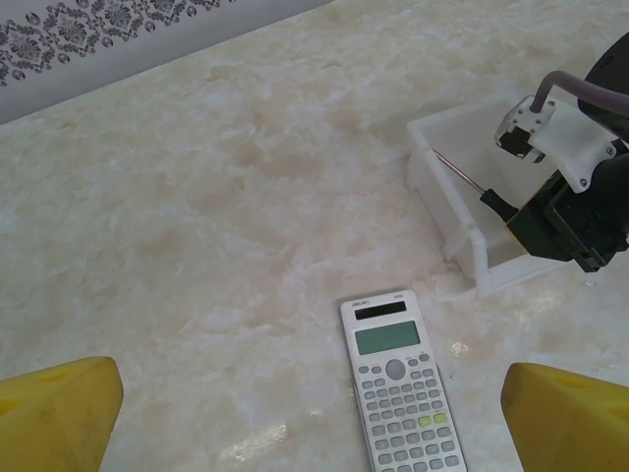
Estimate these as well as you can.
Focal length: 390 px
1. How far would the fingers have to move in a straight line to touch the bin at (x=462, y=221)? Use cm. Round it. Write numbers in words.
thirty centimetres
